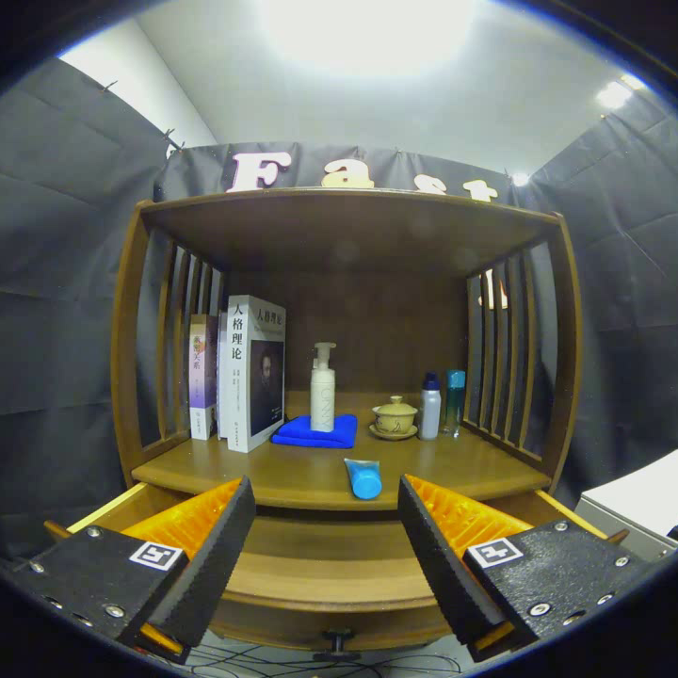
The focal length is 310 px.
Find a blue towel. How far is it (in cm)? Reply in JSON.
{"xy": [296, 434], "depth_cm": 49.7}
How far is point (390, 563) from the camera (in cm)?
29.3
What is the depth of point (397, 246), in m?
0.465
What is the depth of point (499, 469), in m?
0.351
